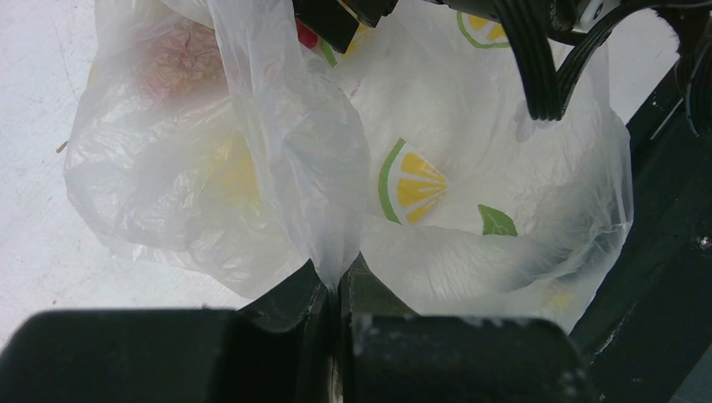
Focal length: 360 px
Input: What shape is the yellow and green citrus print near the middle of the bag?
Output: It is a wedge, like a slice of fruit with a curved rind.
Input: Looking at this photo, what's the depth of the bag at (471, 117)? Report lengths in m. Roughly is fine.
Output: 0.29 m
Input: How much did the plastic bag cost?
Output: Can't tell from the photo.
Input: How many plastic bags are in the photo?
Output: One plastic bag.
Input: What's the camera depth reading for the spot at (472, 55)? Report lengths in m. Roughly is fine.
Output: 0.29 m
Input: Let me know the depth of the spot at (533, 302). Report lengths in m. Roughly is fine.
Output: 0.27 m
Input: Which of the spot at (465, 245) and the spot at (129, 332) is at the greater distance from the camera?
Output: the spot at (465, 245)
